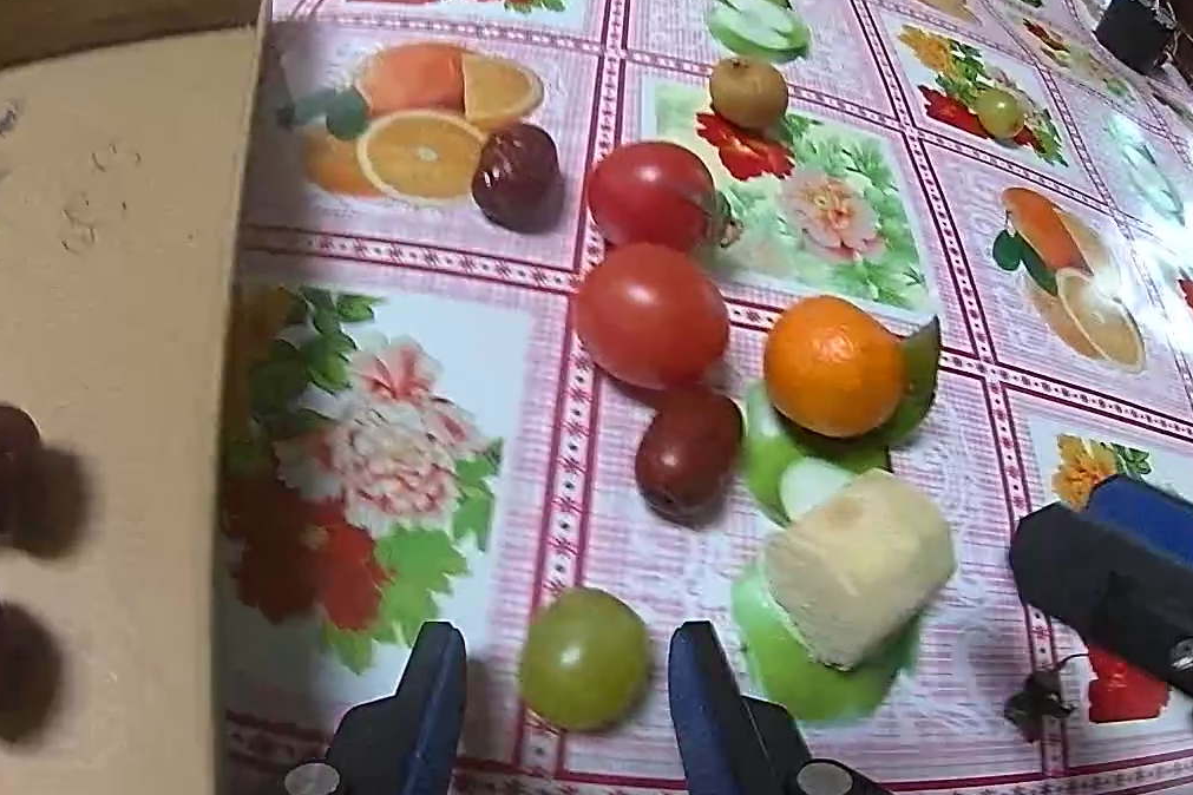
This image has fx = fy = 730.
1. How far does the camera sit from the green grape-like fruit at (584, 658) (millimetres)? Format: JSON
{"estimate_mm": 120}
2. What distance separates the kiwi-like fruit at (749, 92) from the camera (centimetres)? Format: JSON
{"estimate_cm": 21.0}
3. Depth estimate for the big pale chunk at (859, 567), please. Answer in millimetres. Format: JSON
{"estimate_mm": 126}
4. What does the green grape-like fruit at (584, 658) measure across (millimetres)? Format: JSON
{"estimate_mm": 24}
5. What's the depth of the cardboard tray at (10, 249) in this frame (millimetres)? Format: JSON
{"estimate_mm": 154}
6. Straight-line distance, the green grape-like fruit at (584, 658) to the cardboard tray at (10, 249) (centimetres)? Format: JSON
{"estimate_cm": 18.6}
